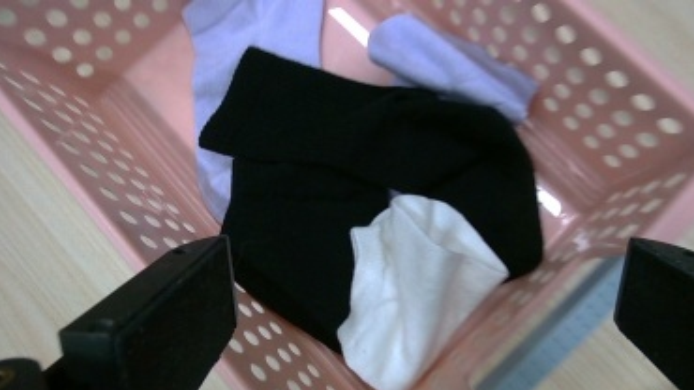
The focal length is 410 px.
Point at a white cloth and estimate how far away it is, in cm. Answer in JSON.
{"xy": [430, 269], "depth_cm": 18.8}
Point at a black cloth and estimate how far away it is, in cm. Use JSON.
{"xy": [331, 139], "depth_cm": 21.7}
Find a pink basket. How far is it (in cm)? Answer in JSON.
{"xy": [634, 152], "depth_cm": 20.0}
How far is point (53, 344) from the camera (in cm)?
24.5
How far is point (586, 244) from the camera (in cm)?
19.3
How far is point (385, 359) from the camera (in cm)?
19.7
